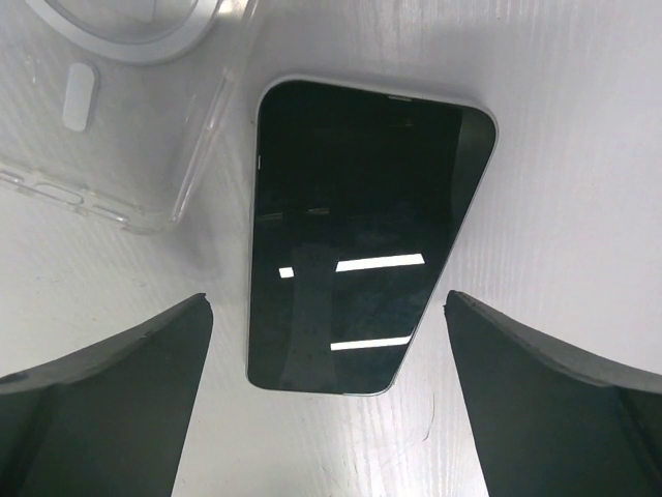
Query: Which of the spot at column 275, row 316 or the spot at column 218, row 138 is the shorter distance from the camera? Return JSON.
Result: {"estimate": "spot at column 218, row 138"}
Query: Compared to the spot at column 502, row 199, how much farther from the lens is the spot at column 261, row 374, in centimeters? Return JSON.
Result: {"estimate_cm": 4.7}
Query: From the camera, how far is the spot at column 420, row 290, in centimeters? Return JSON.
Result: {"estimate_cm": 16.0}
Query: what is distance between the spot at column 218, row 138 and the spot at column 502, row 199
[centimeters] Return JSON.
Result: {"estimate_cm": 9.9}
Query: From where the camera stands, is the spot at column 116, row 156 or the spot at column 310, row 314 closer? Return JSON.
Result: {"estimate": "spot at column 116, row 156"}
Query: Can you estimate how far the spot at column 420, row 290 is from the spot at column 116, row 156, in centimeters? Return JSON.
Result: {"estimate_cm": 11.8}
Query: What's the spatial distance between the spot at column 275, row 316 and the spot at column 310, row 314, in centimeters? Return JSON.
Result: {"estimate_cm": 1.5}
